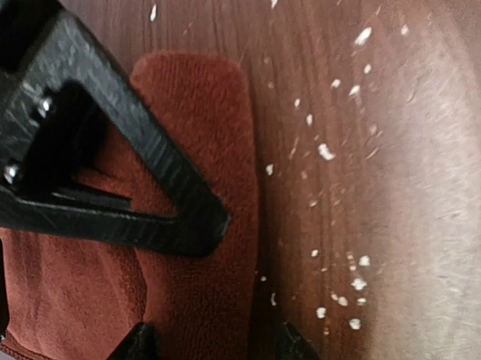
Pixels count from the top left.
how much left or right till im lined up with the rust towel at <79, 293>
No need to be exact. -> left: 7cm
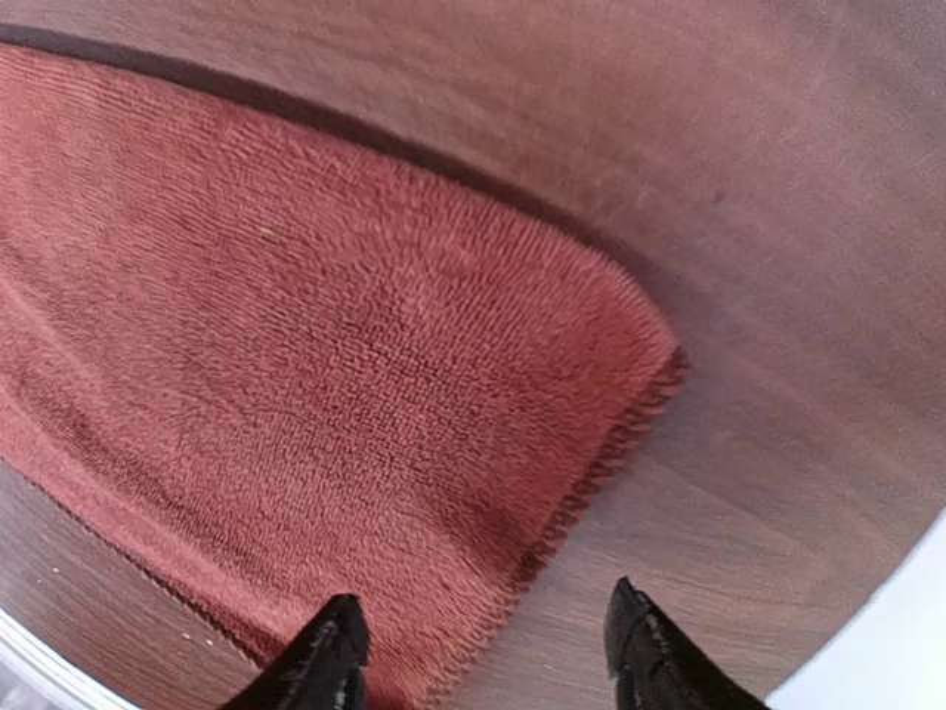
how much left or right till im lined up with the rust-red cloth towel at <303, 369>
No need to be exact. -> left: 4cm
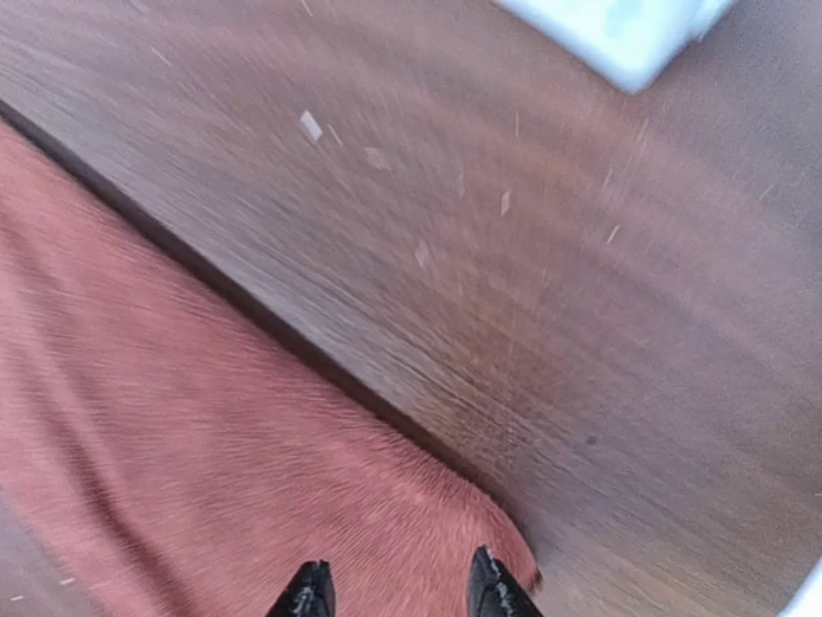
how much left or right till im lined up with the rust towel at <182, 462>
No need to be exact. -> left: 7cm
